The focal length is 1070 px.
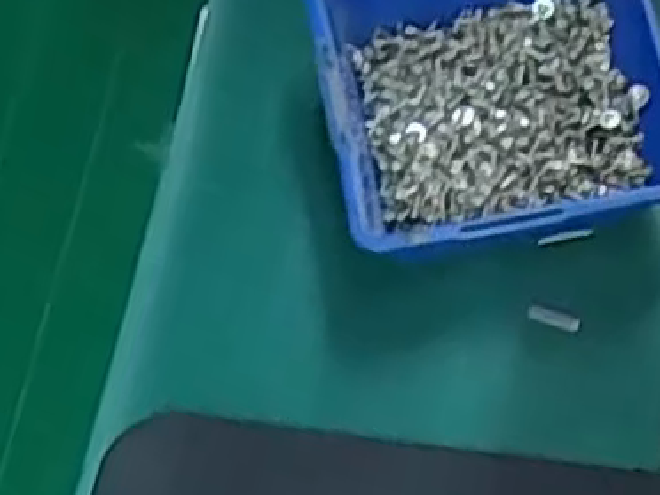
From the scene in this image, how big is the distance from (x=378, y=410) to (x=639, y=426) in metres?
0.096

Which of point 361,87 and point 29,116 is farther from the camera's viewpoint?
point 29,116

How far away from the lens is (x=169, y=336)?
400 mm

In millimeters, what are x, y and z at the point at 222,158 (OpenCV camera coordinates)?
(-38, -32, 418)

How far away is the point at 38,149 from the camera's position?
0.461 metres

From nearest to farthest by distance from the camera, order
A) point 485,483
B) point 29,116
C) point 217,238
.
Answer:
point 485,483, point 217,238, point 29,116

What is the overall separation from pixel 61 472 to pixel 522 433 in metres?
0.164

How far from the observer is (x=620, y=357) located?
386 mm

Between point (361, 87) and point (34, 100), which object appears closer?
point (361, 87)

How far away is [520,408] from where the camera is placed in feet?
1.249

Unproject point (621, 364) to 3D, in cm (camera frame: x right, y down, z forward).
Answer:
(10.8, 4.3, 38.5)

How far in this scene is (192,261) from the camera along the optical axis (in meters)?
0.407

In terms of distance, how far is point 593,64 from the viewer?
15.64 inches

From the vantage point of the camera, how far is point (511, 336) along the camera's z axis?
1.282 feet

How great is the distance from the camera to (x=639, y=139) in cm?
38.1

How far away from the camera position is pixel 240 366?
1.309ft

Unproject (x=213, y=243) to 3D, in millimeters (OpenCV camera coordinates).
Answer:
(-41, -1, 411)

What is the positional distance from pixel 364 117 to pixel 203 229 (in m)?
0.073

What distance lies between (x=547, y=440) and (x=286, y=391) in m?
0.097

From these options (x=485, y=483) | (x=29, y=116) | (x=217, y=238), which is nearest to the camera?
(x=485, y=483)

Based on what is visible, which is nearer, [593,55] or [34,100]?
[593,55]

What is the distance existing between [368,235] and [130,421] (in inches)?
4.45

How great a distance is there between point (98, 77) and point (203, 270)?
107 millimetres
